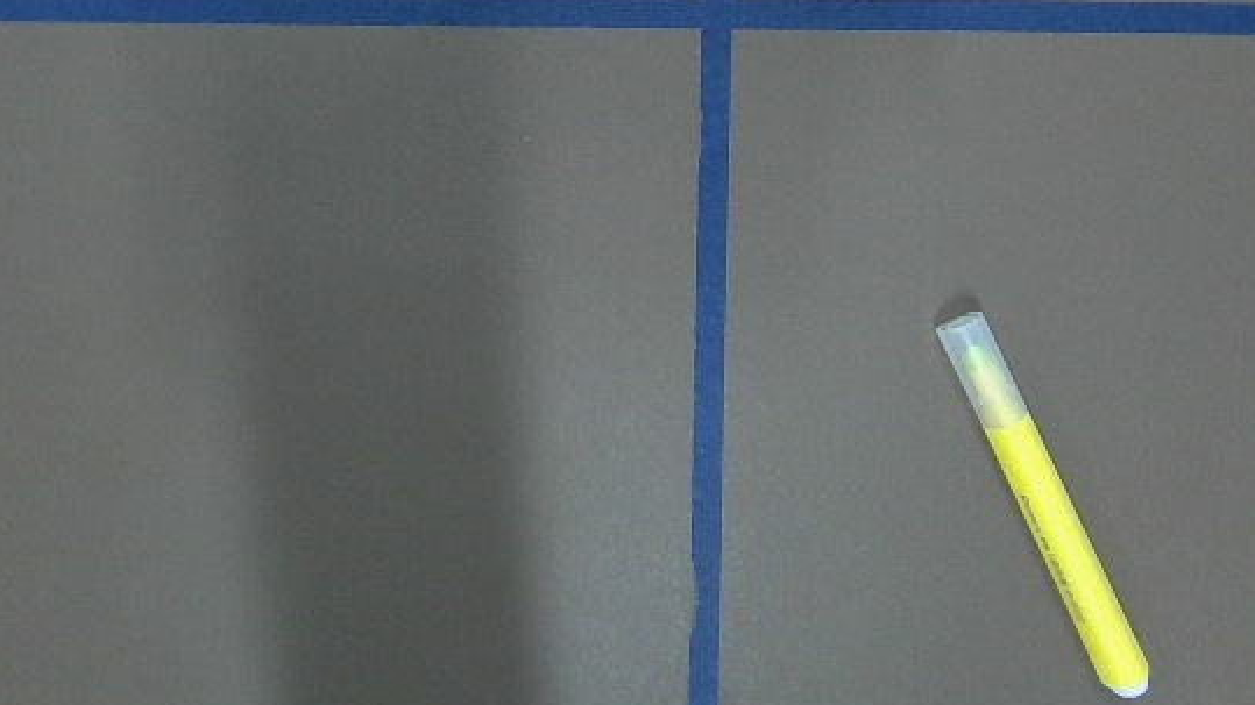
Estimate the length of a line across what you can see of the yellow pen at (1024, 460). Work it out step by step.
Physical span ≈ 13.8 cm
Edge pixels: (957, 316), (1135, 696)
Apparent span = √((1135 − 957)² + (696 − 316)²) = 420 px
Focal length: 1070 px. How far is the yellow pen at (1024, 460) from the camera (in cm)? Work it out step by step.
Depth = focal length × physical span ÷ apparent span = 1070 × 13.8 ÷ 420 = 35.2 cm
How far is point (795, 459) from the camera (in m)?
0.36
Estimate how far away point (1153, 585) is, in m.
0.36
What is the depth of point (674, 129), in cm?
35.4
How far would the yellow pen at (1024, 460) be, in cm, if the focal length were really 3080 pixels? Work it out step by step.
Depth = focal length × physical span ÷ apparent span = 3080 × 13.8 ÷ 420 = 101.2 cm
